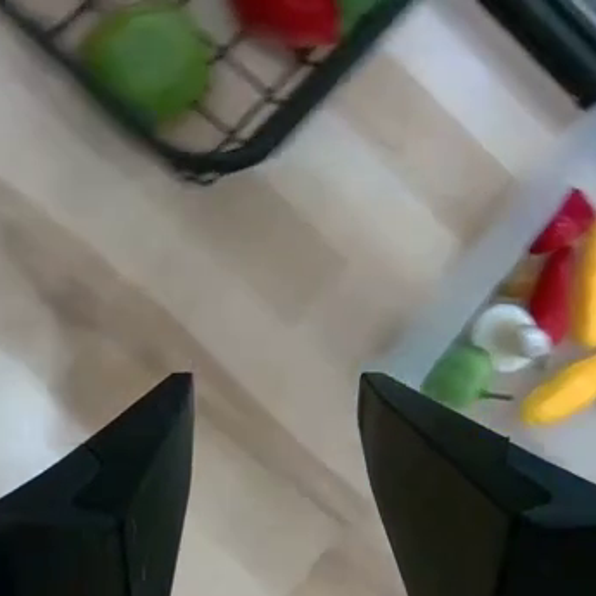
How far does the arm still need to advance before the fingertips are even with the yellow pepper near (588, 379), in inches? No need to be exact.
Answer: About 5 in
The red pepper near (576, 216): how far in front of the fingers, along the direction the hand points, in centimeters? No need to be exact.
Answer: About 15 cm
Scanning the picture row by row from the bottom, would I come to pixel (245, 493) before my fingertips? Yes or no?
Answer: Yes
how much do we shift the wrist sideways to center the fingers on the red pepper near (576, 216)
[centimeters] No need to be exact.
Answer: Right 14 cm
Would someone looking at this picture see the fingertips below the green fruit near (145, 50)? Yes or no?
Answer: Yes
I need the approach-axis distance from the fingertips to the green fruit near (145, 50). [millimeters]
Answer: About 130 mm
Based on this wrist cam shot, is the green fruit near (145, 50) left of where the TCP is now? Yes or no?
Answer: Yes
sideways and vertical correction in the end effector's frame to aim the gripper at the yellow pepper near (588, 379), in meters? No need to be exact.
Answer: Right 0.15 m, then down 0.06 m
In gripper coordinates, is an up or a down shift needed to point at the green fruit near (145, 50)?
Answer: Up
